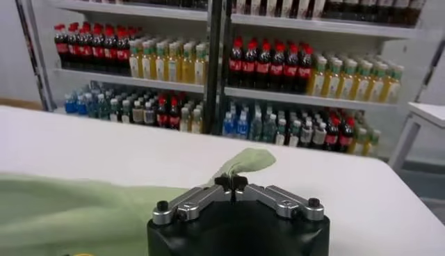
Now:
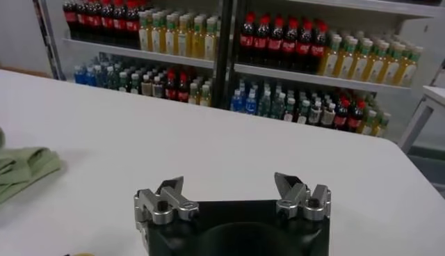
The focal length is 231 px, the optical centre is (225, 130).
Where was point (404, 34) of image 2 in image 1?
[385, 54]
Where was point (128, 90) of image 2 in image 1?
[119, 117]
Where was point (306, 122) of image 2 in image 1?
[298, 143]
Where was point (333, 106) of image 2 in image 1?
[323, 125]
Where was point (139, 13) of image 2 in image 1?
[129, 42]
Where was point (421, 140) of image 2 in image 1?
[412, 154]
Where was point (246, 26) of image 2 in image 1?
[234, 51]
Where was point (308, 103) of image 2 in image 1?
[299, 123]
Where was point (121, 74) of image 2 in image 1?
[112, 101]
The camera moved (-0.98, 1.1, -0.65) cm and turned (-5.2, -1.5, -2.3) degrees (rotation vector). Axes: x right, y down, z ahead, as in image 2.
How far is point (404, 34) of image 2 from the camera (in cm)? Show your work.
Match in image 1: (385, 54)
Lens distortion: small
Without the rotation = (385, 54) rotated by (5.2, 1.5, 2.3) degrees = (403, 35)
Disparity in x = 403 - 404 = -1 px, too small to triangulate
Depth by eye ≈ 130.5 cm
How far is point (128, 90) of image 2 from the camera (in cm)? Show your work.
Match in image 1: (119, 117)
Lens distortion: small
Without the rotation = (119, 117) rotated by (5.2, 1.5, 2.3) degrees = (126, 92)
Disparity in x = 126 - 128 = -2 px, too small to triangulate
Depth by eye ≈ 139.6 cm
